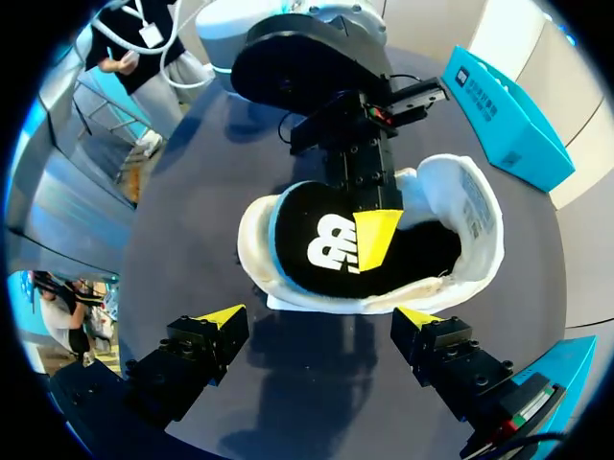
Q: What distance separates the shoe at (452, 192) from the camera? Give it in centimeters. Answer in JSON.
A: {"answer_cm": 9.7}
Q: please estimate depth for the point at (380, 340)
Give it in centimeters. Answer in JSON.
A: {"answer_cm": 19.2}
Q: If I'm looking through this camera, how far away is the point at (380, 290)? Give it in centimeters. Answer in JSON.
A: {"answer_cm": 12.8}
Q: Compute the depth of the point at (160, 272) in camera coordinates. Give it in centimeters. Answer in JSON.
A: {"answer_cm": 20.7}
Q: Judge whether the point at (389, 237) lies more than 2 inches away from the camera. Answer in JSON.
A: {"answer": true}
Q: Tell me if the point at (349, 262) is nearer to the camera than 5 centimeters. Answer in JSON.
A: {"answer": false}
